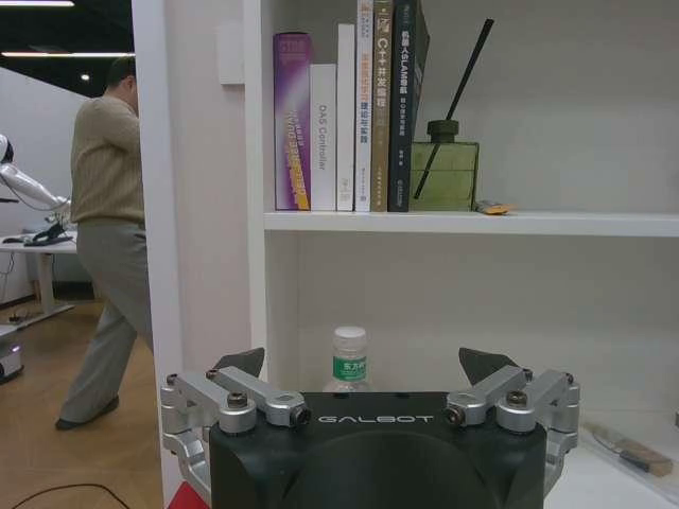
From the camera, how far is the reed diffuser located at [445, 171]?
~21.3 in.
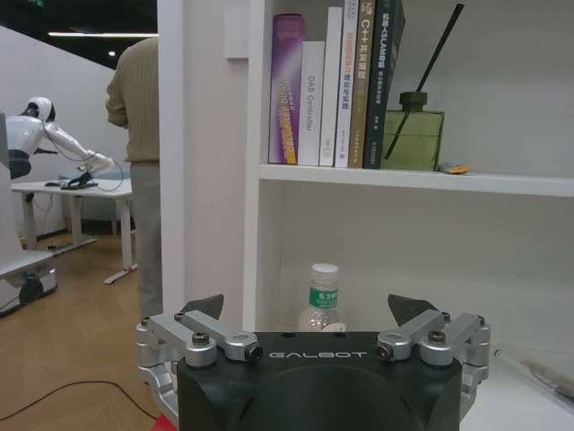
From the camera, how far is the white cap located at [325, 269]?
~19.7 in.
